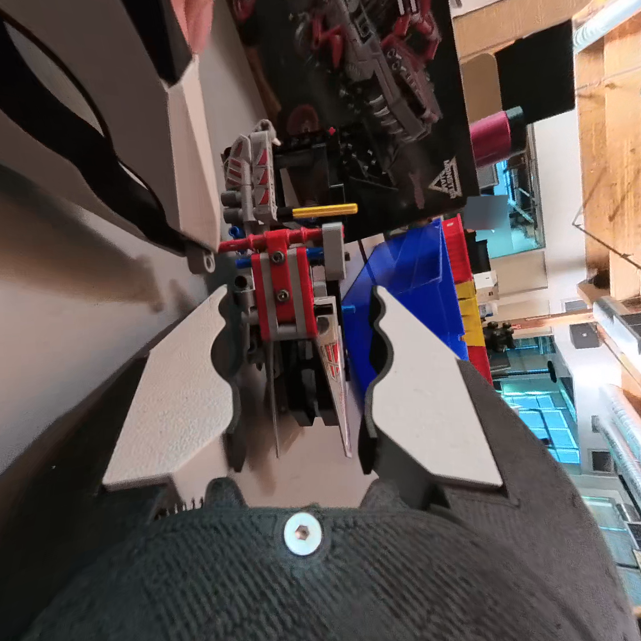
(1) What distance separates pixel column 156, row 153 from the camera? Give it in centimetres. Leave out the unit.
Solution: 7.8
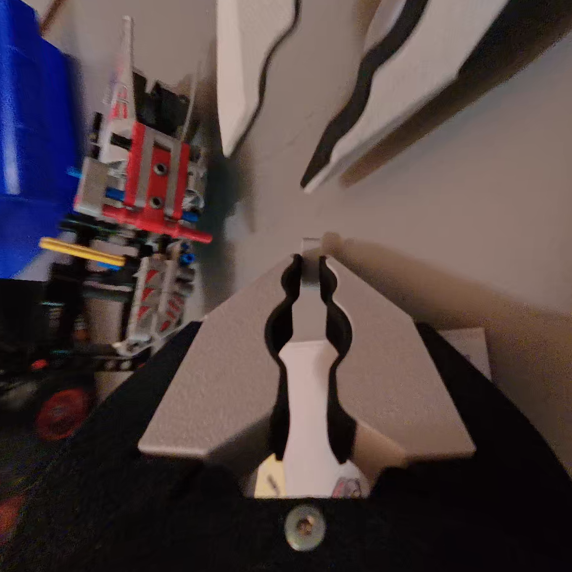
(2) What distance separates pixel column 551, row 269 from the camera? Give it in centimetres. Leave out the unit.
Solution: 11.0
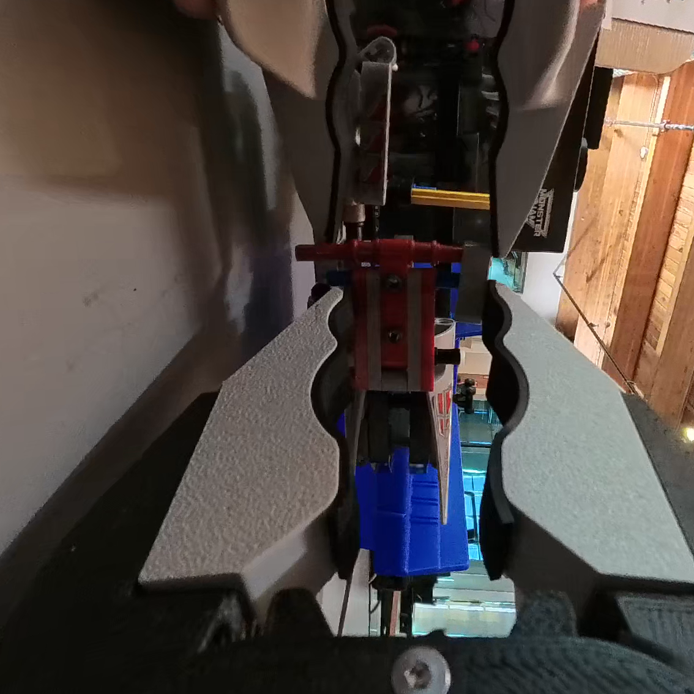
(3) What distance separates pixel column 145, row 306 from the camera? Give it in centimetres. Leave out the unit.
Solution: 10.8
